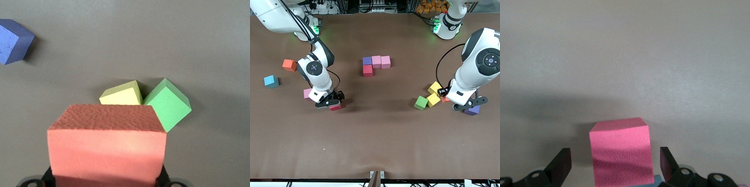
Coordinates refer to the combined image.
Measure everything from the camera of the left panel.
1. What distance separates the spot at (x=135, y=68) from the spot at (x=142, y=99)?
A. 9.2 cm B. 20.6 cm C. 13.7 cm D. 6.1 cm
D.
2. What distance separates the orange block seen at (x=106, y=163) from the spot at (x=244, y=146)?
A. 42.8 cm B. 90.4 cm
A.
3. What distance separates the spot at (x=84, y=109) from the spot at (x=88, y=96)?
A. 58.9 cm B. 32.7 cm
B.
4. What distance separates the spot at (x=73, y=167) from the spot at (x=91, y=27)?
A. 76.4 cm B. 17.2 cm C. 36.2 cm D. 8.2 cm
C.
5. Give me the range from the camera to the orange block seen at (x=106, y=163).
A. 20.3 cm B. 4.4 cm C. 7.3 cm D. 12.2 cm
D.
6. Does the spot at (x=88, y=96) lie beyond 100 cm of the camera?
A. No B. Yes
A.
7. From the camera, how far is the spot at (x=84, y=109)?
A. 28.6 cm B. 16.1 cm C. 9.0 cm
B.
